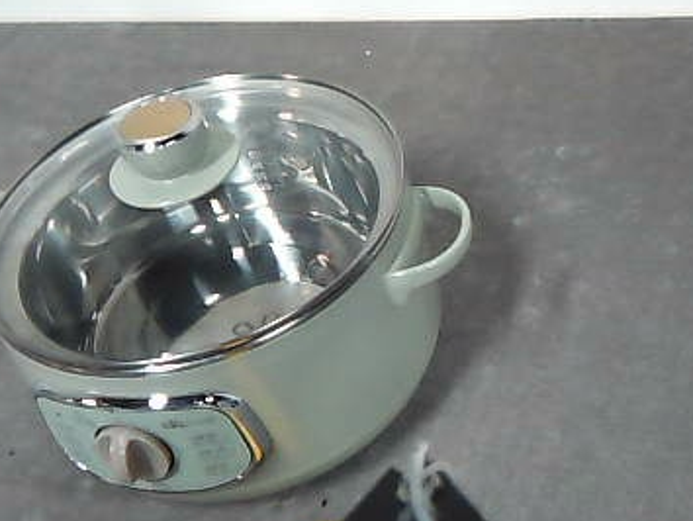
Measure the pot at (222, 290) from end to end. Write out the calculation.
Actual size ≈ 23.1 cm
Edge pixels: (30, 385), (429, 186)
Size in the image = √((429 - 30)² + (385 - 186)²) = 446 px
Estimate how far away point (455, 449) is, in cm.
51.3
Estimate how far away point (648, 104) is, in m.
0.696
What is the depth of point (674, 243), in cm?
59.3
